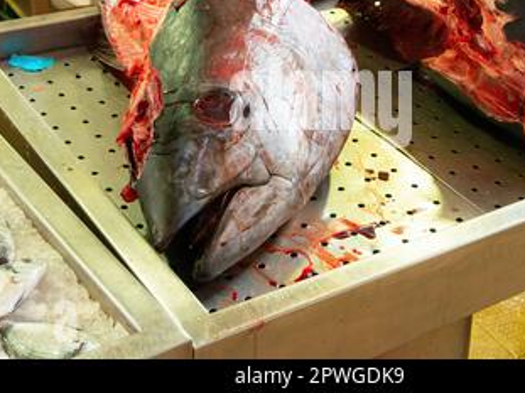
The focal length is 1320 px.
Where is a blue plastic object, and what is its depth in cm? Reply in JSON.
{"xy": [31, 63], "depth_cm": 218.8}
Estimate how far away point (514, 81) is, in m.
1.99
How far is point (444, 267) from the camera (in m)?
1.67
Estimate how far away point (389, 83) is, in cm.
223.8
